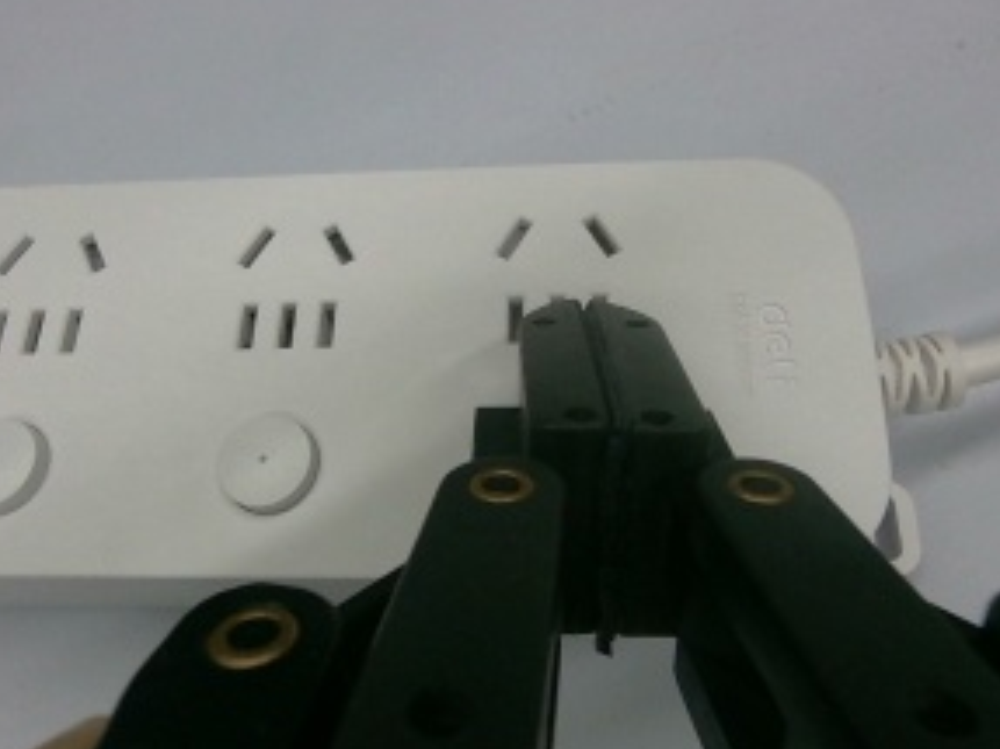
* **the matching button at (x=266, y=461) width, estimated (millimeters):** 14
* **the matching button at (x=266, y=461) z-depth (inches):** 4.3
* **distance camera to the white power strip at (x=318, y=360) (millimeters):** 116
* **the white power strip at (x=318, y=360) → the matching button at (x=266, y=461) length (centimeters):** 1.7
